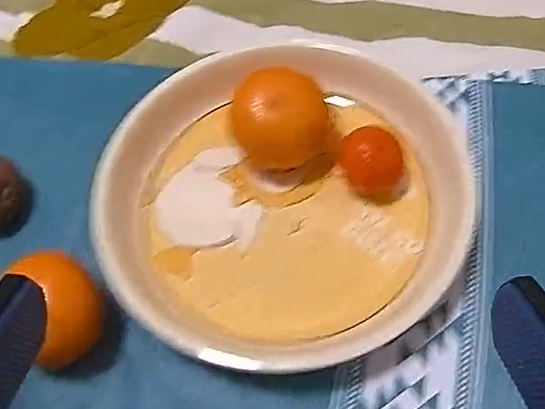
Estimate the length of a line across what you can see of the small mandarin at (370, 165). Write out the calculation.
Real span ≈ 3.5 cm
Edge pixels: (345, 176), (405, 152)
Span in pixels = √((405 - 345)² + (176 - 152)²) = 65 px
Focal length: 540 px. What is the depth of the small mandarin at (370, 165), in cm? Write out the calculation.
Depth = focal length · real span / span in pixels = 540 · 3.5 / 65 = 29.1 cm
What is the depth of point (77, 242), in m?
0.304
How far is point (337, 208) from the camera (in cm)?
29.3
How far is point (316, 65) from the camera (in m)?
0.335
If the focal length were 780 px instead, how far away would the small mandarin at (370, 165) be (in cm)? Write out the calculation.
Depth = focal length · real span / span in pixels = 780 · 3.5 / 65 = 42.0 cm
